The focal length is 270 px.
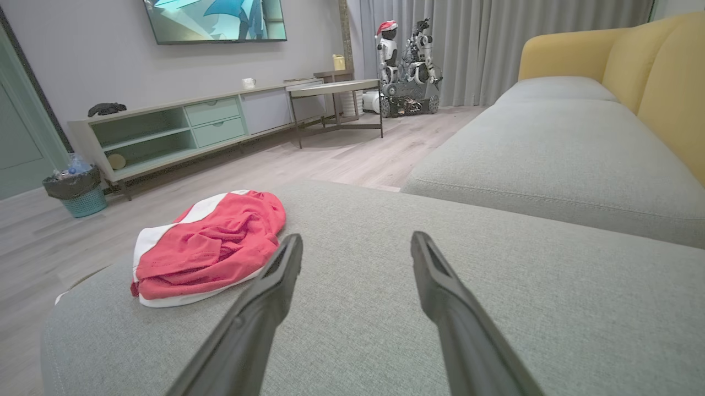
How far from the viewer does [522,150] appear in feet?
1.968

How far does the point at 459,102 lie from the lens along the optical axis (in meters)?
3.393

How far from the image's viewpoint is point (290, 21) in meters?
2.692

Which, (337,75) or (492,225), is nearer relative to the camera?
(492,225)

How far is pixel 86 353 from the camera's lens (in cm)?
26.0

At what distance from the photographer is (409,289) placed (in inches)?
9.85

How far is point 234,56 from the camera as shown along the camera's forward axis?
2289 mm

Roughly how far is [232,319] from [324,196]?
0.424 m

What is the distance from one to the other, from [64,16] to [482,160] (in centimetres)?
231.9

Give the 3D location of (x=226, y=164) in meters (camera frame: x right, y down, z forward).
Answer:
(-0.999, -0.445, 2.142)

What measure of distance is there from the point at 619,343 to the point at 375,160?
1.706 meters

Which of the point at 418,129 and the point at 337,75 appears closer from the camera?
the point at 418,129

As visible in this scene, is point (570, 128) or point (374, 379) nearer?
point (374, 379)

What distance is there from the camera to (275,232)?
358 mm

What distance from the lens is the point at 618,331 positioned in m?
0.188

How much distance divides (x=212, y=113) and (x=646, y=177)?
227.0 centimetres

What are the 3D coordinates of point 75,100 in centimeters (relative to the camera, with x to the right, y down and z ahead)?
(-165.1, -71.5, 153.1)

